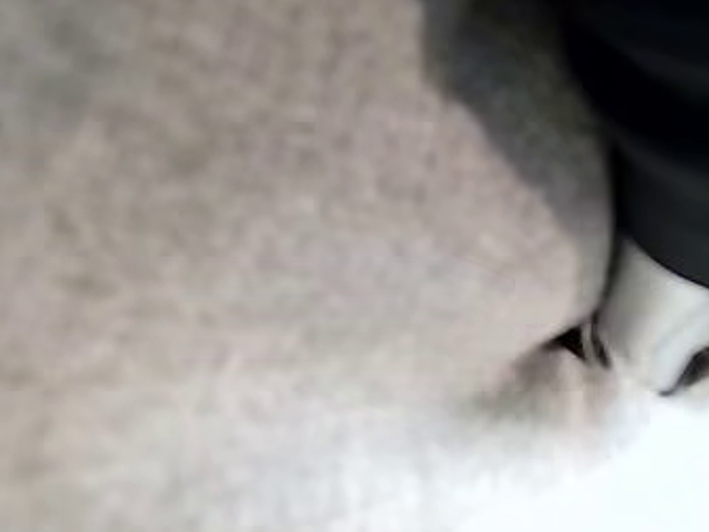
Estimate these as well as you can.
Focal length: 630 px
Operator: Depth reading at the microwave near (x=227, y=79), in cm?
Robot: No microwave in this image.
